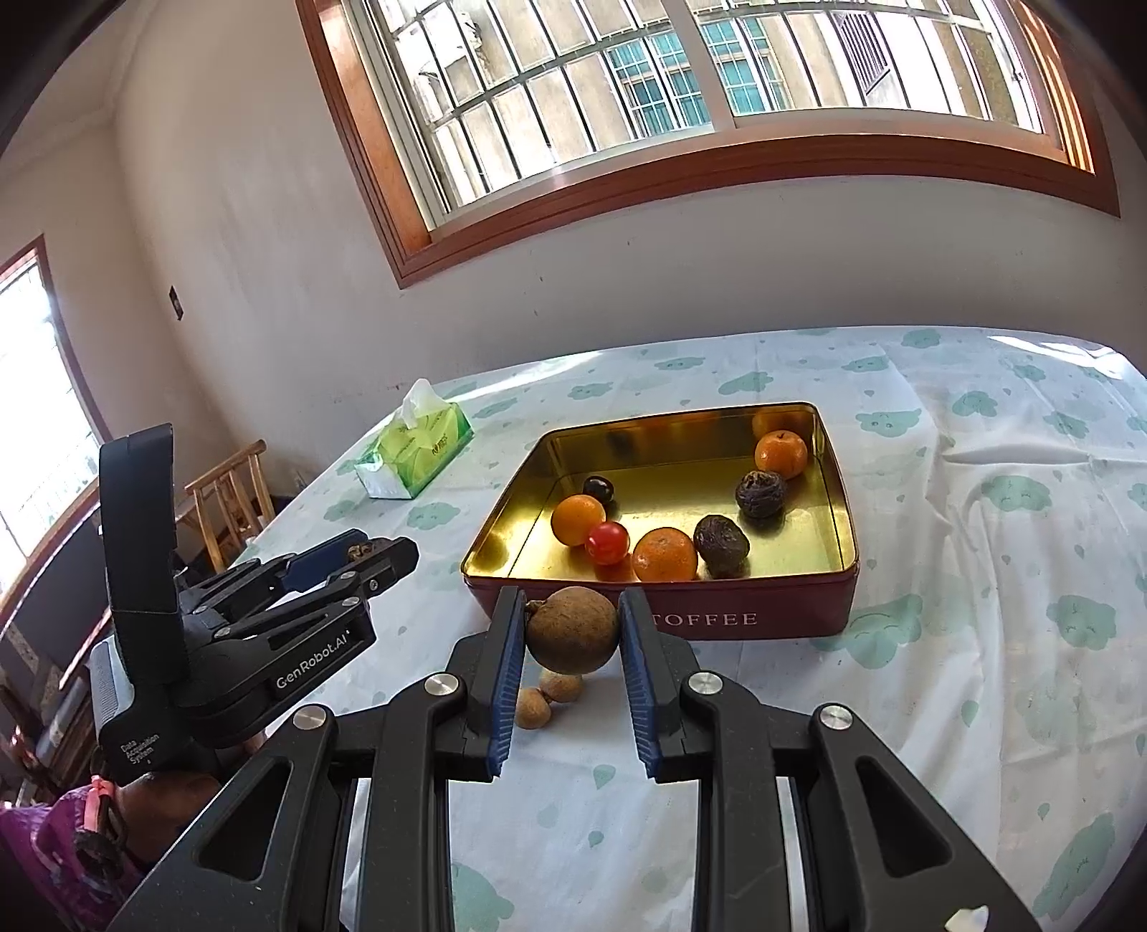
1. Can you tell how far the small fruit at pixel (575,515) is from the camera?
Approx. 317 millimeters
2. Camera-to-round brown fruit at pixel (571,632) range?
Approx. 108 millimeters
3. Work out how far the dark wrinkled fruit at pixel (722,545) is from the camera's viewpoint.
Approx. 253 millimeters
